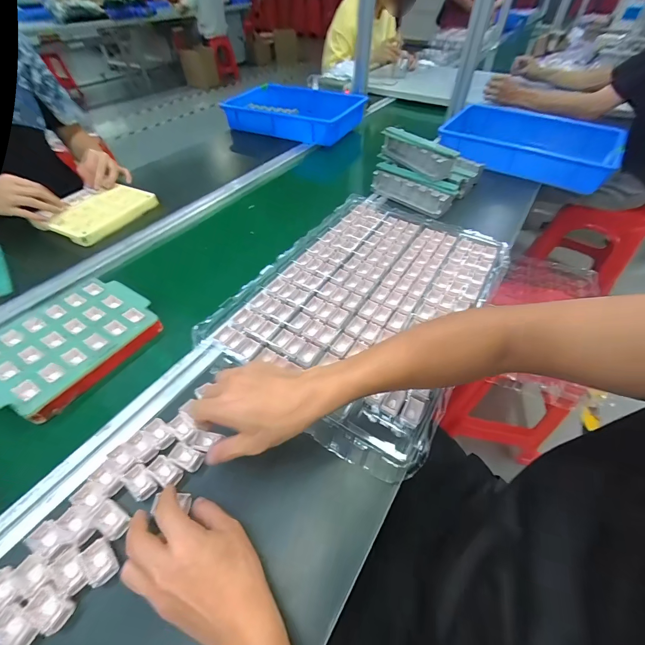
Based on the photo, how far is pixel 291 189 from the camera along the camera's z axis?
104.6cm

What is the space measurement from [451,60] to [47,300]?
7.476ft

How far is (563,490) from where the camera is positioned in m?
0.275

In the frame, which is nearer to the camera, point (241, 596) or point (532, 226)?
point (241, 596)

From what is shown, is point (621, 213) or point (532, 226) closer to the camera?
point (621, 213)

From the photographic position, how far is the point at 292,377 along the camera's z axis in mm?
317

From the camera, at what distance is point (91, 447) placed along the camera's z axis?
37.6cm

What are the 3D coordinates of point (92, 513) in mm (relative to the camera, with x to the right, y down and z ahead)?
(-240, 199, 326)

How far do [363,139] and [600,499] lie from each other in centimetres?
127.5

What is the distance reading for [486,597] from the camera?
0.907ft

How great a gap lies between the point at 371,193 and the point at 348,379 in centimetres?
63.0

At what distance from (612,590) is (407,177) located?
2.444ft

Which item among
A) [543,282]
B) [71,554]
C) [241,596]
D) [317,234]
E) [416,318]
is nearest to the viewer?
[241,596]

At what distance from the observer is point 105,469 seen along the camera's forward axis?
0.354 m

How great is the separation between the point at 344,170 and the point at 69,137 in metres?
0.829

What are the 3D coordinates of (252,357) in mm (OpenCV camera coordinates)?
(-102, 50, 455)

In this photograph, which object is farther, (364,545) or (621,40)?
(621,40)

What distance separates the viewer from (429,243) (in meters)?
0.615

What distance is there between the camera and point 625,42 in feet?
5.005

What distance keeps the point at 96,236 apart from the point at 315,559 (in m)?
0.716

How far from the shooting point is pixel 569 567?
0.230 m

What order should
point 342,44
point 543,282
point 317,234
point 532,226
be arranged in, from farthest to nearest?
point 532,226, point 342,44, point 543,282, point 317,234

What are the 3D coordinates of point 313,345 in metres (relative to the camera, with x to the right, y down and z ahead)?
(-0.013, 0.034, 0.461)
